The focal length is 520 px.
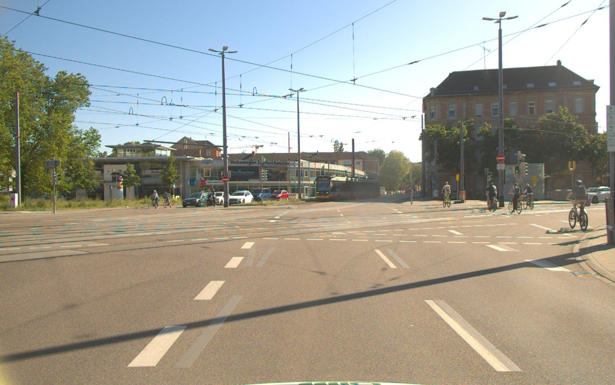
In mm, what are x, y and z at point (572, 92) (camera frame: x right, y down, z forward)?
(39144, -13888, 77930)

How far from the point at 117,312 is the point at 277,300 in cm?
217

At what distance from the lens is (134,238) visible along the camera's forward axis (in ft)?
54.9

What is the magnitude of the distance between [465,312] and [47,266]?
828 cm

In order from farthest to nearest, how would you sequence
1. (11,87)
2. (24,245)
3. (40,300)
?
1. (11,87)
2. (24,245)
3. (40,300)

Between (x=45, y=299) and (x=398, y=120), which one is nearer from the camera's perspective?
(x=45, y=299)

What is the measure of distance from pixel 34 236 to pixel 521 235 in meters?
16.9

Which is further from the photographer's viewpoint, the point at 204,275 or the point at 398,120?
the point at 398,120

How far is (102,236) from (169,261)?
7345 millimetres

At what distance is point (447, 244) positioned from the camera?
14.9 m

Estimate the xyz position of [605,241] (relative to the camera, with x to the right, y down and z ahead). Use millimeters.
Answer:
(8757, 1485, 15446)

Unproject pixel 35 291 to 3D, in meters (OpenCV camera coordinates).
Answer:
(-4.33, 1.52, 8.07)

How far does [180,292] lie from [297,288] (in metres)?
1.85

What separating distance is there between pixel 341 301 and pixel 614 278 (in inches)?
221

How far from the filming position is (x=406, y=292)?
827 centimetres

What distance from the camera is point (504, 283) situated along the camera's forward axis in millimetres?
8996

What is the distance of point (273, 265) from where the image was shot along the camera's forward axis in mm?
10853

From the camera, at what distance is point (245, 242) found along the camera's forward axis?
14.9 m

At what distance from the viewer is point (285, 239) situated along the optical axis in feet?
51.6

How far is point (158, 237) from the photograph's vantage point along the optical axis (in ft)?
55.0

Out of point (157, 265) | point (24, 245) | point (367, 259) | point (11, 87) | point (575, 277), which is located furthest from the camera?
point (11, 87)

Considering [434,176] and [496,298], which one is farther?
[434,176]

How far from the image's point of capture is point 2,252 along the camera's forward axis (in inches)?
513
